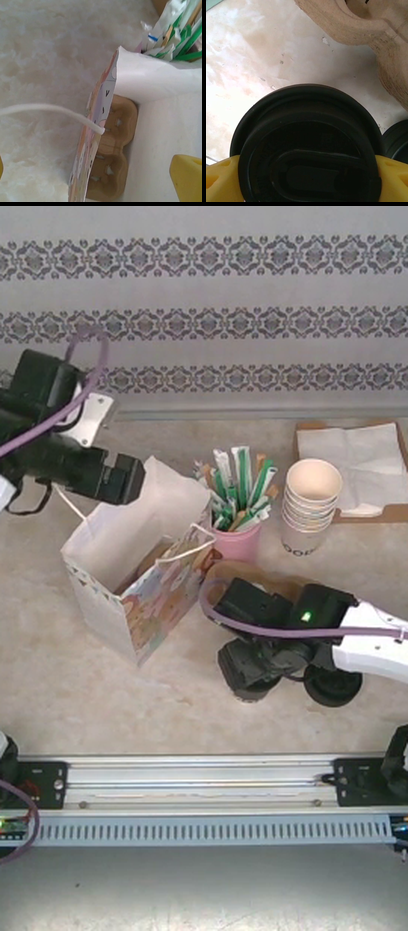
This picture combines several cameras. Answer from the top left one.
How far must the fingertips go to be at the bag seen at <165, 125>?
roughly 20.2 cm
